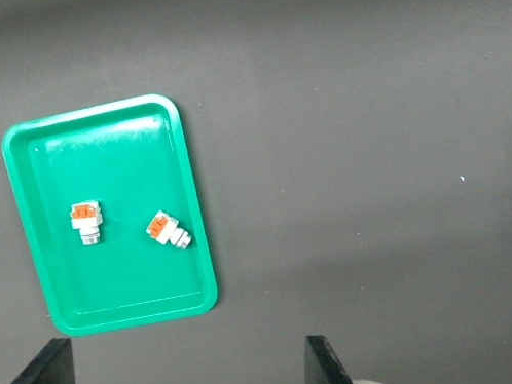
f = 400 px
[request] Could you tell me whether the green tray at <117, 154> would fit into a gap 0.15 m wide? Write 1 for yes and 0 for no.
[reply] 0
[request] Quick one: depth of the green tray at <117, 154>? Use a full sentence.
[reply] From the lens, the green tray at <117, 154> is about 0.594 m away.
